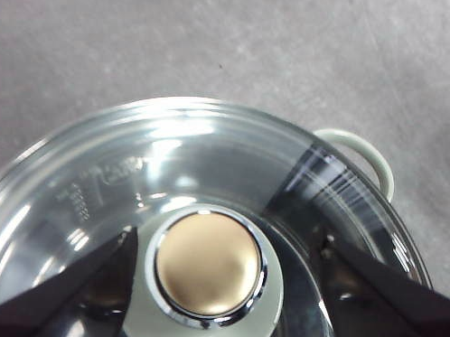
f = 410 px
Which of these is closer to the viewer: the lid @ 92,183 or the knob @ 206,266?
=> The knob.
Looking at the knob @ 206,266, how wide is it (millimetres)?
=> 38 millimetres.
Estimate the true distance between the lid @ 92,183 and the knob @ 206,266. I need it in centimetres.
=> 12.0 centimetres.
